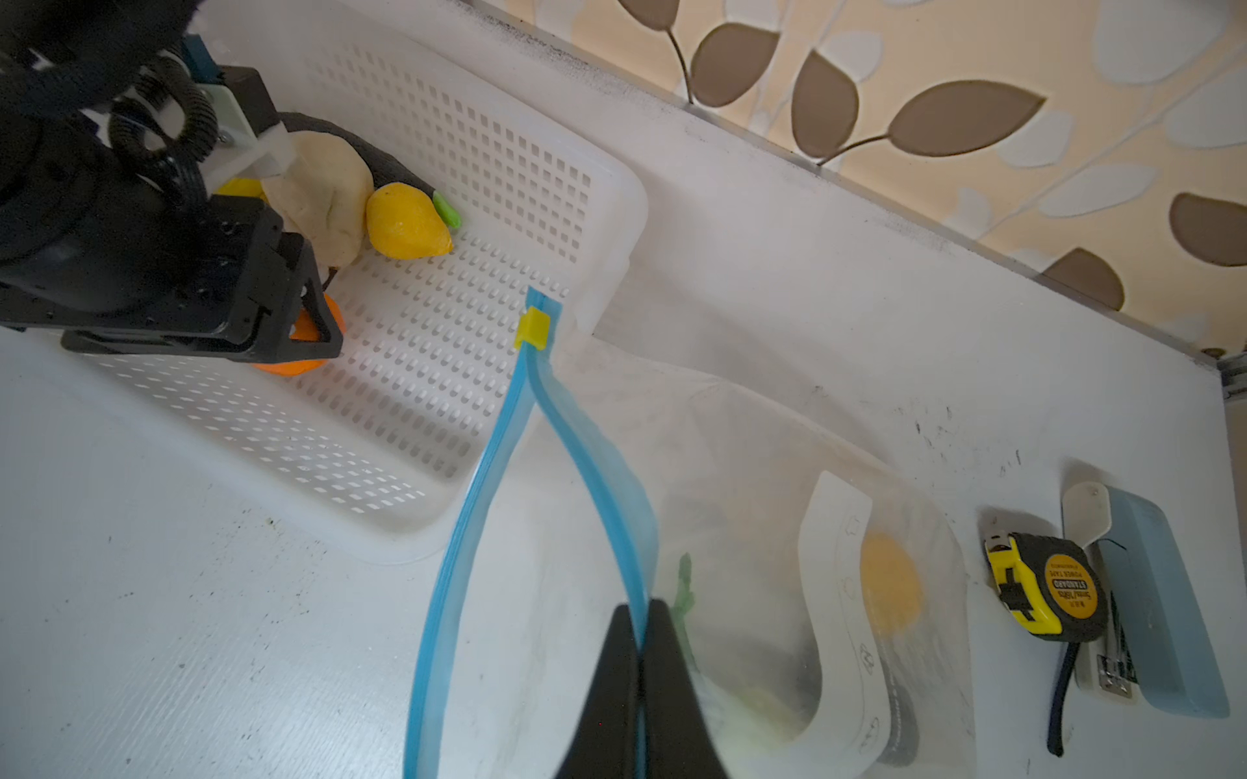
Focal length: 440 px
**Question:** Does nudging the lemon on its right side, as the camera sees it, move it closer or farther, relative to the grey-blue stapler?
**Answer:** farther

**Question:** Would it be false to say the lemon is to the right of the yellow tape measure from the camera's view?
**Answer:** yes

